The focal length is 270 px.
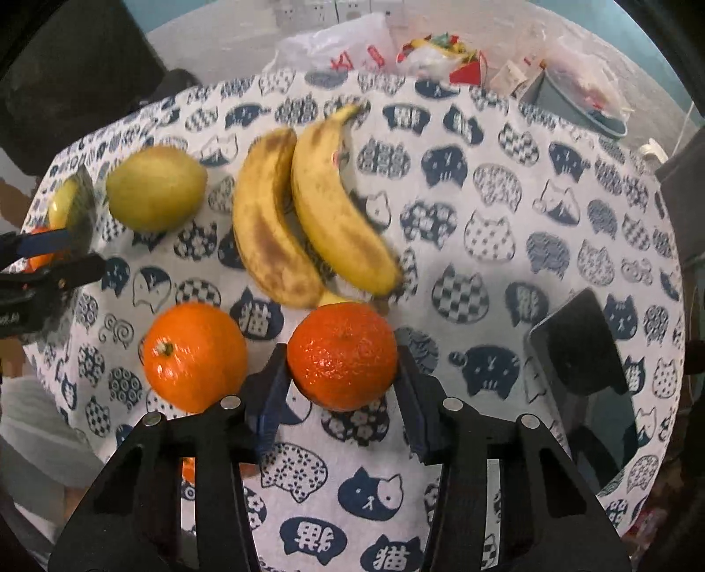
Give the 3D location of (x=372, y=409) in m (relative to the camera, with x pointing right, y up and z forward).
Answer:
(0.018, -0.072, 0.144)

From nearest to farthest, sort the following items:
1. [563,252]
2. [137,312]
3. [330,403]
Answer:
[330,403] < [563,252] < [137,312]

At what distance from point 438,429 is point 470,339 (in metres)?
0.10

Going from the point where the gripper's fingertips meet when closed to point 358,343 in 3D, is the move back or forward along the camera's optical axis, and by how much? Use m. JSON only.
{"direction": "back", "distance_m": 0.034}

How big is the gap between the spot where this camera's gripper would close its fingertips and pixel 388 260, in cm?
6.0

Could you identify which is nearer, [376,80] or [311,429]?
[311,429]

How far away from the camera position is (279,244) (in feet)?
0.50

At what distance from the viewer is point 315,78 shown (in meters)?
0.20

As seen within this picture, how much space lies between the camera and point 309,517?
116 millimetres

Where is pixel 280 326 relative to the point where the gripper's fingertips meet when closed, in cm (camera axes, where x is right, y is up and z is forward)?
(-3.9, 1.0, 4.0)

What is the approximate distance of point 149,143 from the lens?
21.2 centimetres

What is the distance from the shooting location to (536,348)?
136 mm

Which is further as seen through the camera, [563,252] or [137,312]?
[137,312]

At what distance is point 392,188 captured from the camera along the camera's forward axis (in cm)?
18.1

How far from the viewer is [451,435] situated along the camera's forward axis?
65mm

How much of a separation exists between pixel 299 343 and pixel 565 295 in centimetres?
18.4

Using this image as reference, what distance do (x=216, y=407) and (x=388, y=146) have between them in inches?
7.76

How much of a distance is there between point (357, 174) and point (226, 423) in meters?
0.18

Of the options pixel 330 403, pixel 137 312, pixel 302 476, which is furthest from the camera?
pixel 137 312

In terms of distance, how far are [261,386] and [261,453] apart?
0.03 meters

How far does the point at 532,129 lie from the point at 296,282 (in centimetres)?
23.1

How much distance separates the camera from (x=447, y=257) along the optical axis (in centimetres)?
16.5

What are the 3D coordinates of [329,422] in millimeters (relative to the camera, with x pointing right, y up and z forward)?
(-7, -80, 144)

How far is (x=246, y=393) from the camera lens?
3.22 inches

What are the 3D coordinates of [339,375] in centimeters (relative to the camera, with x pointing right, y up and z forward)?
(0.0, -3.2, 9.1)

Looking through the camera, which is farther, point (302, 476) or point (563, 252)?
point (563, 252)

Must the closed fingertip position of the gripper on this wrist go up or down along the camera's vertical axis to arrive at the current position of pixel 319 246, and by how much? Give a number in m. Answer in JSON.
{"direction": "up", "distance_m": 0.059}
